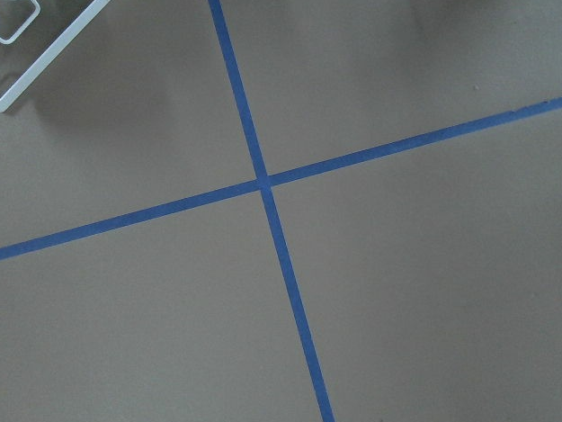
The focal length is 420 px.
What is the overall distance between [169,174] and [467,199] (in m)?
0.265

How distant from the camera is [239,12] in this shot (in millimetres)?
373

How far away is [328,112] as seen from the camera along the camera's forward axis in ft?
1.222

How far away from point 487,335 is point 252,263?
0.719 ft

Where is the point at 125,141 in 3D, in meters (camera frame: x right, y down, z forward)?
(-0.136, -0.061, 0.368)

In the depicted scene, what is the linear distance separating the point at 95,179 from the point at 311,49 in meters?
0.222

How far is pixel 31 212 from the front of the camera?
36.4 centimetres

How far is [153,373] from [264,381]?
97 mm

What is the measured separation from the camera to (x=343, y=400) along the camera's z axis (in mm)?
367

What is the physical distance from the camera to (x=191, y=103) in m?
0.370

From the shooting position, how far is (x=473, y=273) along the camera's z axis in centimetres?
37.2

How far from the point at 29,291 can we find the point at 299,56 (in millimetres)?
314

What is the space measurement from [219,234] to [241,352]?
0.105 m

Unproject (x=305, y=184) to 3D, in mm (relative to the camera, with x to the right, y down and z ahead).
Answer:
(21, -24, 370)

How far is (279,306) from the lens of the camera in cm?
36.7

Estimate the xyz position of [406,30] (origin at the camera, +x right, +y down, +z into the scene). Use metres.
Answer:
(0.113, -0.162, 0.376)

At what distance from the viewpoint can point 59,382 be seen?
36.1 centimetres

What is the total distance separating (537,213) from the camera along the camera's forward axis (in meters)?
0.375
